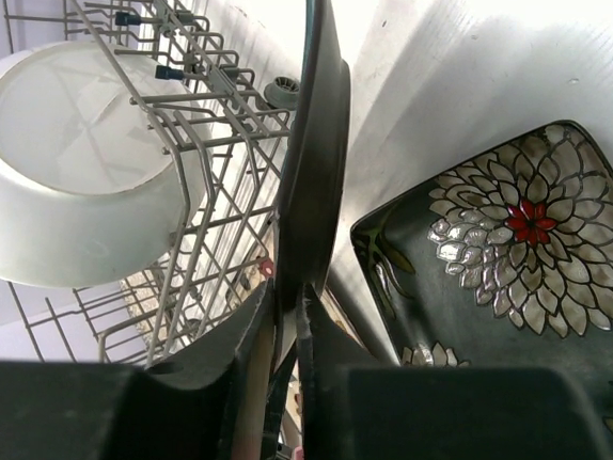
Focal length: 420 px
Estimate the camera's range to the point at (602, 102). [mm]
Its depth is about 220 millimetres.
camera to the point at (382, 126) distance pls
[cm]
33.3 centimetres, roughly.
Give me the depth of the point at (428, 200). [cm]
The point at (428, 200) sits about 29.6 centimetres away.
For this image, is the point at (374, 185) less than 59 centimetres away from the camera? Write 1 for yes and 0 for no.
1
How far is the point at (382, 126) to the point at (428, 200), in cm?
Close to 7.6 centimetres.
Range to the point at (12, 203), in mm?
Looks like 236 millimetres.
